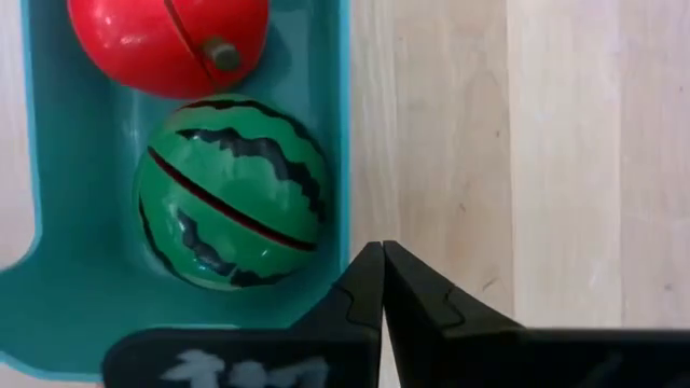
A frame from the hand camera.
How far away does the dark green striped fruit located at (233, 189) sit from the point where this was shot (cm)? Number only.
10.3
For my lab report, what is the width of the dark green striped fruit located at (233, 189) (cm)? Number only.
6.1
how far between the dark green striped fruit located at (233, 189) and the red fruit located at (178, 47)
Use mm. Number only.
43
